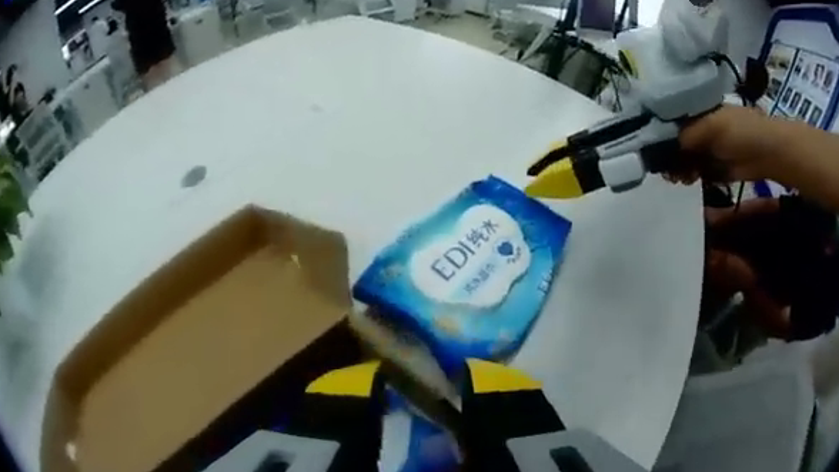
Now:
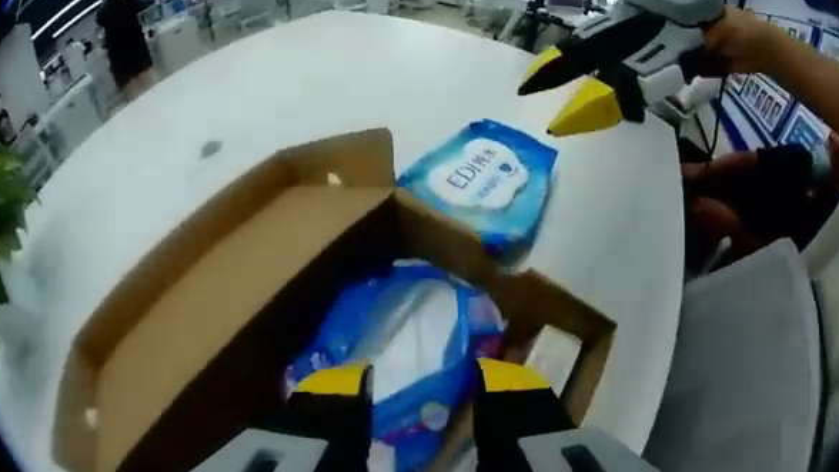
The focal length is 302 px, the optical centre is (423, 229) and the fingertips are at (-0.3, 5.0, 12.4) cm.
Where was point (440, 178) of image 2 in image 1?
[423, 265]
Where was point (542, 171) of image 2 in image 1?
[549, 253]
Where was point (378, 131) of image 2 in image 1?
[333, 235]
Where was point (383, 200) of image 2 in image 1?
[331, 327]
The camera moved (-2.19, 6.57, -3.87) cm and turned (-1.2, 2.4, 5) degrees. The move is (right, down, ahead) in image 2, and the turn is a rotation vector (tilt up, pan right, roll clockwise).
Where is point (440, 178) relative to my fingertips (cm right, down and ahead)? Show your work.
In image 1: (423, 265)
Lens distortion: small
Without the rotation = (423, 265) rotated by (1.2, -2.4, -5) degrees = (413, 259)
Parallax in y = 259 - 178 = 81 px
Pixels from centre = 259 - 229 = 30 px
Depth = (focal length * move down - pixels from centre * move ahead) / parallax = (302 * 6.57 - 30 * (-3.87)) / 81 = (1984.14 - (-116.1)) / 81 = 2100.24 / 81 = 25.9 cm
Right of the camera = (x - centre x) * depth / focal length = (440 - 423) * 25.9 / 302 = 1.5 cm
Down from the camera = (y - centre y) * depth / focal length = (178 - 229) * 25.9 / 302 = -4.4 cm
Offset = (right, down, depth) - fingertips = (1.5, -4.4, 25.9) - (-0.3, 5.0, 12.4) = (1.8, -9.4, 13.5) cm
Between the fingers? no
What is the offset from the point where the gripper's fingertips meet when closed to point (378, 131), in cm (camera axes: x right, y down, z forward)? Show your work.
In image 1: (333, 235)
Lens distortion: small
Without the rotation = (333, 235) rotated by (1.2, -2.4, -5) degrees = (320, 237)
Parallax in y = 237 - 131 = 106 px
Pixels from centre = 237 - 229 = 8 px
Depth = (focal length * move down - pixels from centre * move ahead) / parallax = (302 * 6.57 - 8 * (-3.87)) / 106 = (1984.14 - (-30.96)) / 106 = 2015.1 / 106 = 19.0 cm
Right of the camera ~ -2.9 cm
Down from the camera ~ -6.4 cm
Offset = (right, down, depth) - fingertips = (-2.9, -6.4, 19.0) - (-0.3, 5.0, 12.4) = (-2.6, -11.4, 6.6) cm
Between the fingers? no
